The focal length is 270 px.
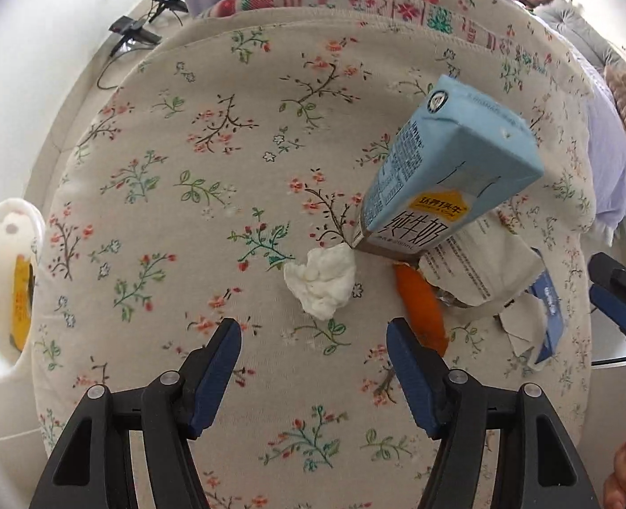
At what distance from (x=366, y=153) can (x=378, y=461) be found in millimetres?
233

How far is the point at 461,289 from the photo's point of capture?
0.540ft

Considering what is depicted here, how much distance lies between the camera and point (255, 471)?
0.129 m

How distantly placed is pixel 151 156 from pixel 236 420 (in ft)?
0.640

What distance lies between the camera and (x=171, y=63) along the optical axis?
16.0cm

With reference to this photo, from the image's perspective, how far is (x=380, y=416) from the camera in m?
0.153

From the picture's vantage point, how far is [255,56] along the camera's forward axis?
0.500 feet

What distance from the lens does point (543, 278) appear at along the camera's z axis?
184mm

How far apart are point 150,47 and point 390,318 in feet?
3.720

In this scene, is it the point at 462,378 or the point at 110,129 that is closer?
the point at 462,378

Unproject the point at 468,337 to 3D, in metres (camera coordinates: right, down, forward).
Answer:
(0.120, 0.065, 0.180)

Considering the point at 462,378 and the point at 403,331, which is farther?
the point at 403,331

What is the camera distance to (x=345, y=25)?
0.431 ft

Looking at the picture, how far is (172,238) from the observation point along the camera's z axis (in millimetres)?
163

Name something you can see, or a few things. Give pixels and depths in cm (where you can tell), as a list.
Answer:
- floral cloth [190,184]: 17.6 cm
- orange scrap [422,309]: 16.2 cm
- yellow packet [22,304]
- crumpled white tissue [321,282]: 16.0 cm
- light blue milk carton [446,175]: 9.5 cm
- torn white wrapper [480,264]: 15.5 cm

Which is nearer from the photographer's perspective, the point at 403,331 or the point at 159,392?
the point at 159,392

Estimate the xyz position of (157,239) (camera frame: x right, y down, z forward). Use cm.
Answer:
(-10.3, -1.0, 16.1)

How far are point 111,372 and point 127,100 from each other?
0.224 meters
